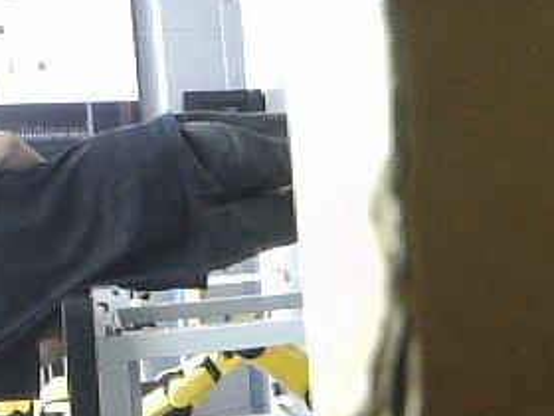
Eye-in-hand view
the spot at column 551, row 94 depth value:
3.4in.
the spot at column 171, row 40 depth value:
175.9in.
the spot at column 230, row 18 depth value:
175.7in.
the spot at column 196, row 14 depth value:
176.1in.
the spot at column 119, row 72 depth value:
175.2in.
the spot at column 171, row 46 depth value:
175.9in.
